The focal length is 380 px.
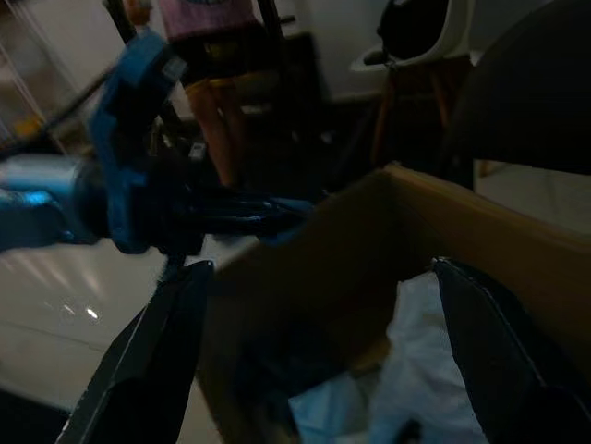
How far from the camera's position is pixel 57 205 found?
0.805 feet

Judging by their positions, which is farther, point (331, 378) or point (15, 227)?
point (331, 378)

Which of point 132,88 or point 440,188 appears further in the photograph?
point 440,188

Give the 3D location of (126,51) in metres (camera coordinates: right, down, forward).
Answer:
(-0.091, -0.090, 0.207)

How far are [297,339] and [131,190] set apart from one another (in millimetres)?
305

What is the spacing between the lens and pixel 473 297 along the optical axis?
3.45 inches

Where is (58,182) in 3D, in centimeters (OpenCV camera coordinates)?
(-15.0, -2.2, 24.1)

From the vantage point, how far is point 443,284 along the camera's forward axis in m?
0.103

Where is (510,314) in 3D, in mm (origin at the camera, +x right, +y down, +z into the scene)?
(45, 20, 78)

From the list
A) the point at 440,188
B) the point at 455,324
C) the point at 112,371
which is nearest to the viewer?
the point at 112,371

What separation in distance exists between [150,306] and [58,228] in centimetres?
21.2

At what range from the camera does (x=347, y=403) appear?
1.325 feet

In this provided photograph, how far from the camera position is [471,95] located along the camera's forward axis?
46.9 cm

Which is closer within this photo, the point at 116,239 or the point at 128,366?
the point at 128,366

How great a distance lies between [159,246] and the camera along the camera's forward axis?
0.245 metres

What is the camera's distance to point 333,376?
1.413ft

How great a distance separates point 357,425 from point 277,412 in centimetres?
8.6

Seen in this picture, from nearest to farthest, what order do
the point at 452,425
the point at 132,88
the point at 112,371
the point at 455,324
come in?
1. the point at 112,371
2. the point at 455,324
3. the point at 132,88
4. the point at 452,425

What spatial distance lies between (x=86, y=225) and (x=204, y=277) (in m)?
0.184

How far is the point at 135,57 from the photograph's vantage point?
20.1 centimetres

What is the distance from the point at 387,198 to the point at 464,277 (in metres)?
0.395

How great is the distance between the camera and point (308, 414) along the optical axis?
0.400 meters

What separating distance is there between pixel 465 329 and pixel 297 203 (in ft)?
0.521
